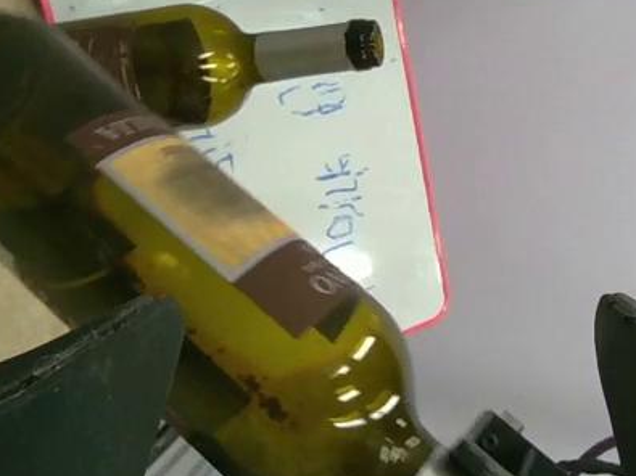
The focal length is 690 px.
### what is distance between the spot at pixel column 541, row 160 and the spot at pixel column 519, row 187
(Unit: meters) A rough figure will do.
0.04 meters

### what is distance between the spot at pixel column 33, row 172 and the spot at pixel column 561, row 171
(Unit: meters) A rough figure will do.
0.59 meters

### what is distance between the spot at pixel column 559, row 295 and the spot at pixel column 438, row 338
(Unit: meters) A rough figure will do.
0.15 meters

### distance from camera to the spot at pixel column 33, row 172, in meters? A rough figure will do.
0.22 meters

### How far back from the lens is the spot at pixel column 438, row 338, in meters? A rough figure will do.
0.80 meters

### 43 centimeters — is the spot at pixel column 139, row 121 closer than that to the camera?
yes

